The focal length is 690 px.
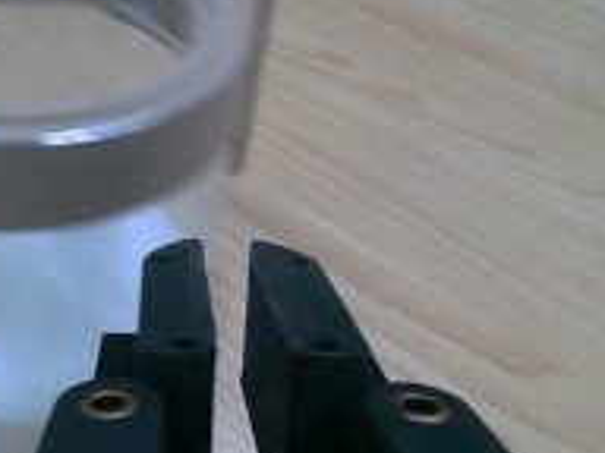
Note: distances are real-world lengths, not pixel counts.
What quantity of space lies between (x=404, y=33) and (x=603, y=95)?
0.295 ft

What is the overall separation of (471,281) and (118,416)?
17.3 cm

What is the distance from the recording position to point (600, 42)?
377 mm

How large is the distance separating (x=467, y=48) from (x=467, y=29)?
0.020 m

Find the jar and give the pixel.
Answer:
(11, 165)

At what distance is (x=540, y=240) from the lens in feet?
0.814

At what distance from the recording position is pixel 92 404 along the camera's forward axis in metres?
0.068

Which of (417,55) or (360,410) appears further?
(417,55)

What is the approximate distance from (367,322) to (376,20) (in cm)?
19.4

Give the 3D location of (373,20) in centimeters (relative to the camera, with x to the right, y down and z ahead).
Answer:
(3.1, -9.8, 34.8)

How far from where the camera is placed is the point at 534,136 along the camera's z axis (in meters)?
0.297

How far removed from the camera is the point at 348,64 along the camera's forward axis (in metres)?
0.310

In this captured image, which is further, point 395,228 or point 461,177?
point 461,177

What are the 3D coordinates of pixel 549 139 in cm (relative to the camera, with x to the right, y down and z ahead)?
(9.5, -3.3, 29.8)

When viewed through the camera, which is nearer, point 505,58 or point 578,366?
point 578,366

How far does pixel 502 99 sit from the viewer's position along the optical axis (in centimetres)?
31.5

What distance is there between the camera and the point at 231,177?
0.235 m

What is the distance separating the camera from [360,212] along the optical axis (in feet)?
0.779
